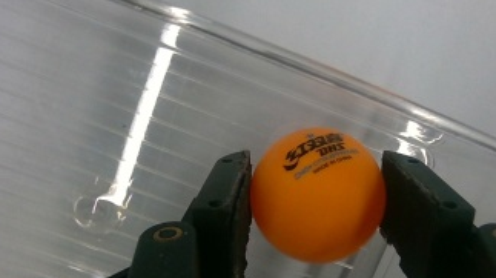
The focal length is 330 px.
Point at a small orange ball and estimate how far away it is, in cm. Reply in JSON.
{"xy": [317, 183], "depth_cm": 7.6}
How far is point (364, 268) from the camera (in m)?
0.157
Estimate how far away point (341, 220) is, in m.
0.076
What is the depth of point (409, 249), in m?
0.078
